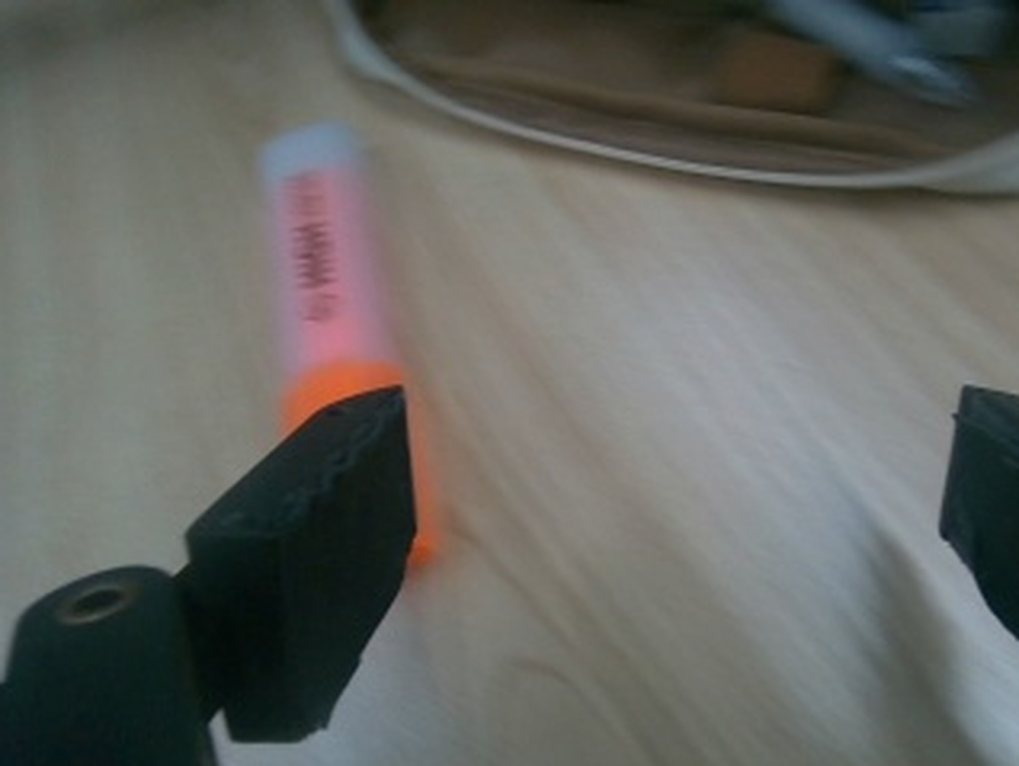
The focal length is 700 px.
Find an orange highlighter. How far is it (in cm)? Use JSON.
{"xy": [341, 360], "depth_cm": 14.1}
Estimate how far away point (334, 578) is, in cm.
7.2
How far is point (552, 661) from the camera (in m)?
0.120
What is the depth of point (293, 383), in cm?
14.1
